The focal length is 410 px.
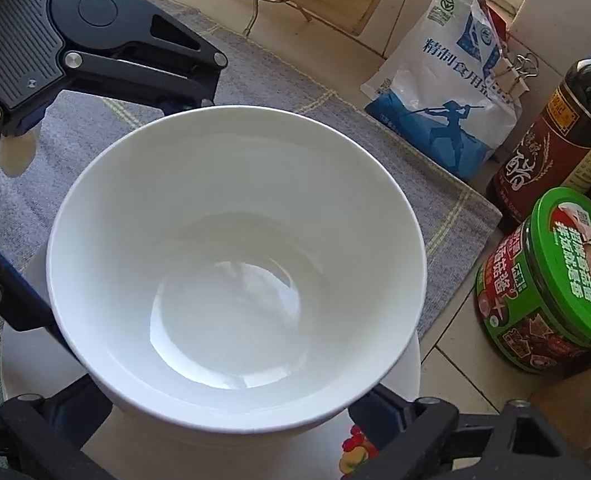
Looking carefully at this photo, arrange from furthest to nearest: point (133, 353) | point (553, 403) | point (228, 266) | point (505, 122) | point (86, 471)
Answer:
point (505, 122)
point (553, 403)
point (228, 266)
point (133, 353)
point (86, 471)

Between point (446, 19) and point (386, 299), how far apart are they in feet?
0.985

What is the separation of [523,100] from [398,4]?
0.167 meters

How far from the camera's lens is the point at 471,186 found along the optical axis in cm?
31.6

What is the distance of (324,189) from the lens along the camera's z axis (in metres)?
0.133

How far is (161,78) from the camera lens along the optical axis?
16.0 cm

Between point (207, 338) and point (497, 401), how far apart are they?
0.646 ft

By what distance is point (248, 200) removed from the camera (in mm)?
143

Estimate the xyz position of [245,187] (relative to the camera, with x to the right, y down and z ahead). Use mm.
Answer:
(-17, -18, 141)

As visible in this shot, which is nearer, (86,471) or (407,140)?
(86,471)

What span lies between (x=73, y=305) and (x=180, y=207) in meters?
0.053

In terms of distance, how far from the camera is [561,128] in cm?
23.3

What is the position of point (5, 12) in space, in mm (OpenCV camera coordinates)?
(-108, -95, 115)

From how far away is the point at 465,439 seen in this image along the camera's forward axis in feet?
0.259

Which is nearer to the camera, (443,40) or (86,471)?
(86,471)

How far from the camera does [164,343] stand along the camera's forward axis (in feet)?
0.414

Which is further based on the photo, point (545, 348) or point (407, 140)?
point (407, 140)

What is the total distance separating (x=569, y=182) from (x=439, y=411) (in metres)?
0.240

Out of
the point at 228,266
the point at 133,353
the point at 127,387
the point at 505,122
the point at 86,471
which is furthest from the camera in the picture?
the point at 505,122

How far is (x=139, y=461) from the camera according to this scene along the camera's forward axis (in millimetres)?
142

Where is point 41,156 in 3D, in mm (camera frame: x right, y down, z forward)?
(-178, -64, 252)

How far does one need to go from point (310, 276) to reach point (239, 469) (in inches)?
3.25

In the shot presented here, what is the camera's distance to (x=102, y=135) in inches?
10.76
